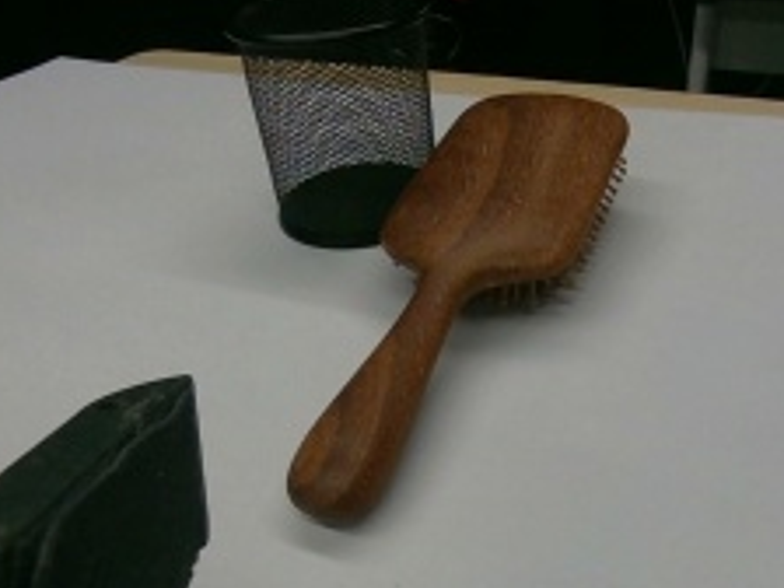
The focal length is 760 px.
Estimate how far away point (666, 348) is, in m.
0.29
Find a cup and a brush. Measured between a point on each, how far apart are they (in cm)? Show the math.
Cup: pixel (344, 110), depth ≈ 32.0 cm
Brush: pixel (477, 239), depth ≈ 28.4 cm
Difference across the image ≈ 8.2 cm
Depth difference = 32.0 - 28.4 = 3.6 cm
Total distance = sqrt(difference across the image^2 + depth difference^2) = sqrt(8.2^2 + 3.6^2) = 9.0 cm
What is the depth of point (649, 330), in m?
0.30
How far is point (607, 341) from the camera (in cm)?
29.3
